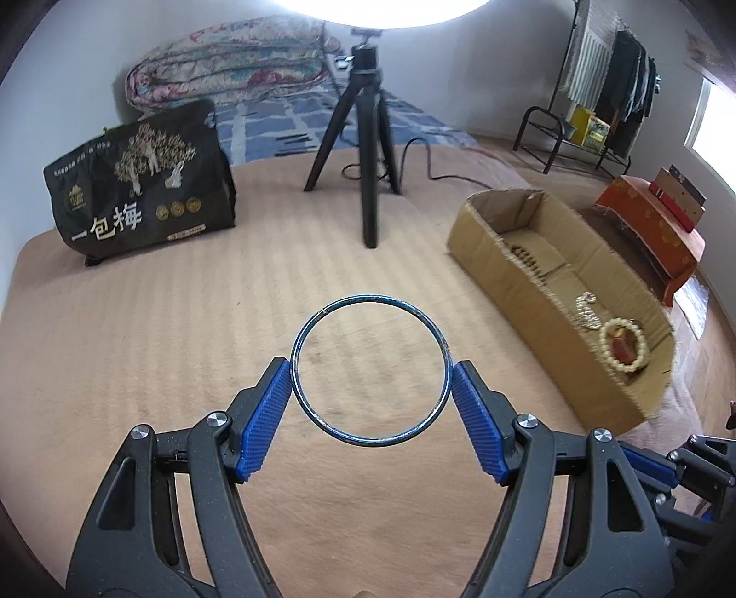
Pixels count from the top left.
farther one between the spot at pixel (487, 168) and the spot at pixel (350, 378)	The spot at pixel (487, 168).
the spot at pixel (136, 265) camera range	23.5 cm.
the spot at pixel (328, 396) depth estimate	18.3 cm.
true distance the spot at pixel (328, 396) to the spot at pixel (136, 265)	25.6 cm.
